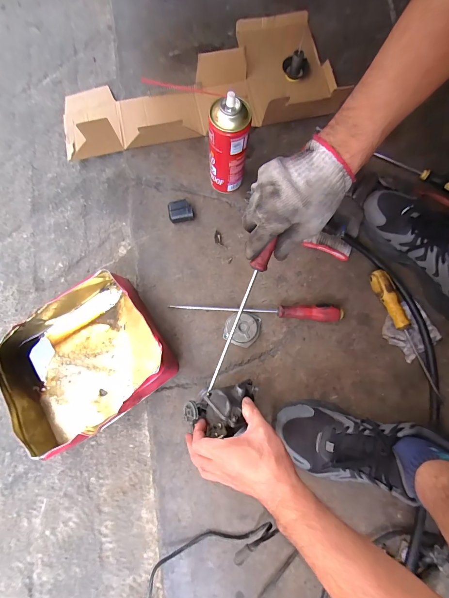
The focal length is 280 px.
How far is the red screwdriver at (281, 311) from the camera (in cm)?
50.2
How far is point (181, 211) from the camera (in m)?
0.521
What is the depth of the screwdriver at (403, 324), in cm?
50.4
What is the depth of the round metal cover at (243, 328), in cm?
50.0
